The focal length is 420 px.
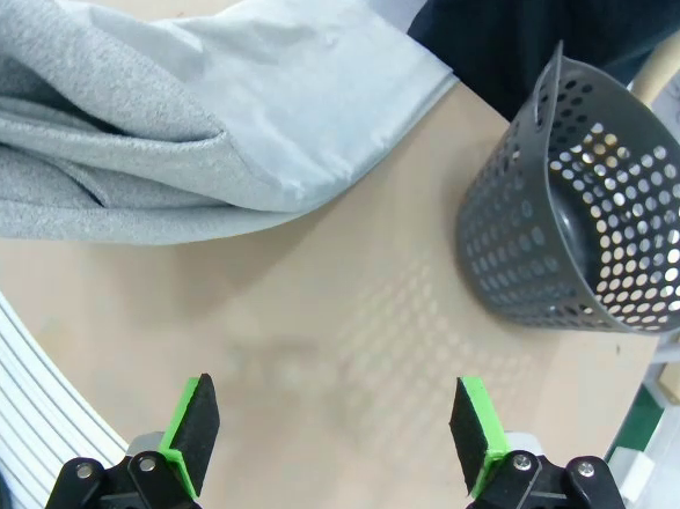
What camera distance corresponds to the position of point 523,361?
1.456ft

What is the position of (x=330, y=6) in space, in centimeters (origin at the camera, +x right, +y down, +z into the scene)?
(-1.3, -35.4, 52.7)

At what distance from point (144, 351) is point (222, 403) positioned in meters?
0.094

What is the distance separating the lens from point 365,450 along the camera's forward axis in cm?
39.1

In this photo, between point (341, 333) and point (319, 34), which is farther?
point (319, 34)

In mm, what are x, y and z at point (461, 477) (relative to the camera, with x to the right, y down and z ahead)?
(133, 241, 400)

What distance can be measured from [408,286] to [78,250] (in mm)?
358

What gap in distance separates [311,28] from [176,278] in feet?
1.208

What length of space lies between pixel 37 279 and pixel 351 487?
400mm

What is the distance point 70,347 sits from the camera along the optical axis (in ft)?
1.192

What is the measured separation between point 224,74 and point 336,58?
14.4 cm

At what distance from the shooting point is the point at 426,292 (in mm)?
443

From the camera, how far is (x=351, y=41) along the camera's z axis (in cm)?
51.5

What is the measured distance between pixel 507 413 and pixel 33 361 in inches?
25.00

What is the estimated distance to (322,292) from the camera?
0.424 meters

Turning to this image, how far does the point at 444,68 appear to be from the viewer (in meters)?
0.526

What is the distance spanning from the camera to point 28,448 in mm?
442

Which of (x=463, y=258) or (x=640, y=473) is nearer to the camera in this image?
(x=463, y=258)

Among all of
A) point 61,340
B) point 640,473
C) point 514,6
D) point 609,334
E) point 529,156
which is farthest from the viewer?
point 640,473

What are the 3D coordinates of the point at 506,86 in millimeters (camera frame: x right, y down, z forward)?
(231, -236, 522)

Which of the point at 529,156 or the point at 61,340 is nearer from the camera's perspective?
the point at 529,156

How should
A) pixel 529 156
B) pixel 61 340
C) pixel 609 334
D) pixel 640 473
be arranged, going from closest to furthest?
1. pixel 529 156
2. pixel 61 340
3. pixel 609 334
4. pixel 640 473

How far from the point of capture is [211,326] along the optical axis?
396 millimetres
